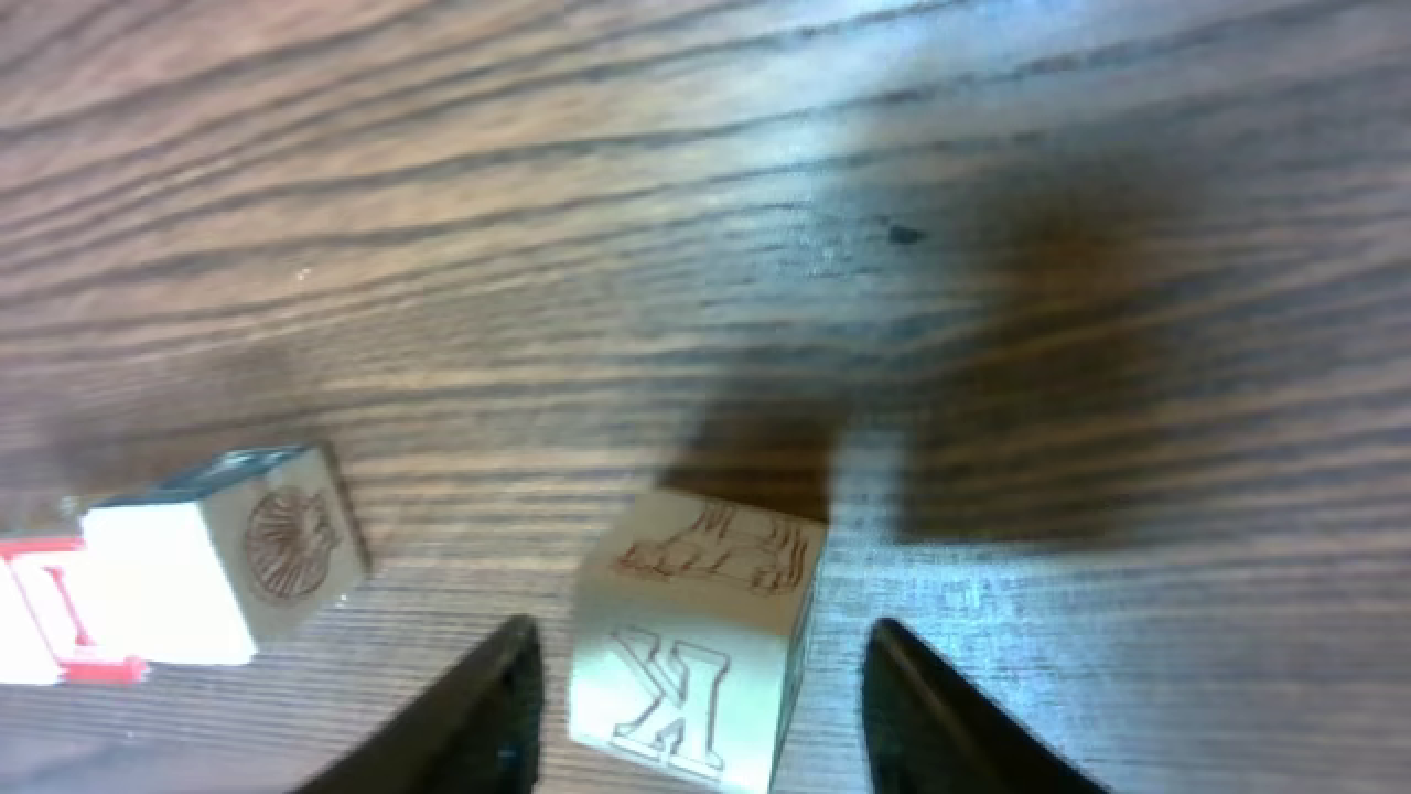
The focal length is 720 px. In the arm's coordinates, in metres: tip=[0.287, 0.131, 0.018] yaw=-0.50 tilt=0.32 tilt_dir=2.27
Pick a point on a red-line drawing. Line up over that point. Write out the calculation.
Red-line drawing: at (746, 554)
Going straight down, the gripper lands at: (697, 656)
Error right in the picture ≈ 0.003 m
Error up in the picture ≈ 0.009 m
Picture right, in the arm's axes = (cos(yaw), sin(yaw)) = (cos(-0.50), sin(-0.50)) = (0.878, -0.479)
Picture up, in the arm's axes = (-sin(yaw), cos(yaw)) = (0.479, 0.878)
Move = error right * picture right + error up * picture up = 0.003 * (0.878, -0.479) + 0.009 * (0.479, 0.878) = (0.007, 0.006) m
Target = tip + move = (0.287, 0.131) + (0.007, 0.006) = (0.294, 0.137) m
Length of the move = sqrt(0.007^2 + 0.006^2) = 0.009 m
Already lined up (within 0.02 m)? 0.009 < 0.02, so yes
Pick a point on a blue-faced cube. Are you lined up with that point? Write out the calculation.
Blue-faced cube: at (228, 550)
Going straight down, the gripper lands at: (697, 656)
Error right in the picture ≈ -0.087 m
Error up in the picture ≈ -0.002 m
Picture right, in the arm's axes = (cos(yaw), sin(yaw)) = (cos(-0.50), sin(-0.50)) = (0.878, -0.479)
Picture up, in the arm's axes = (-sin(yaw), cos(yaw)) = (0.479, 0.878)
Move = error right * picture right + error up * picture up = -0.087 * (0.878, -0.479) + (-0.002) * (0.479, 0.878) = (-0.077, 0.040) m
Target = tip + move = (0.287, 0.131) + (-0.077, 0.040) = (0.210, 0.171) m
Length of the move = sqrt((-0.077)^2 + 0.040^2) = 0.087 m
Lined up (within 0.02 m)? 0.087 >= 0.02, so no
